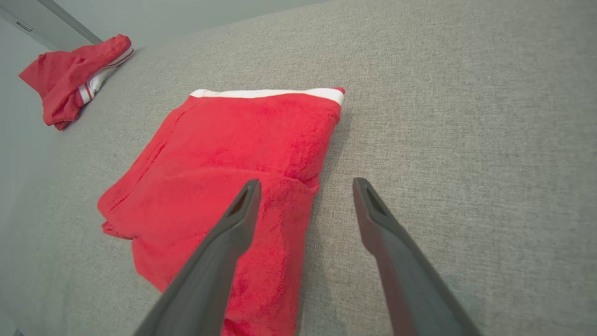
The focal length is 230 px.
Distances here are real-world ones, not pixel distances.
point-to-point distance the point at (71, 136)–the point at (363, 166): 47.4 cm
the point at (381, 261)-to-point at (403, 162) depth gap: 7.7 cm
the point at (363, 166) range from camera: 16.1 cm
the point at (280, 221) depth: 13.0 cm
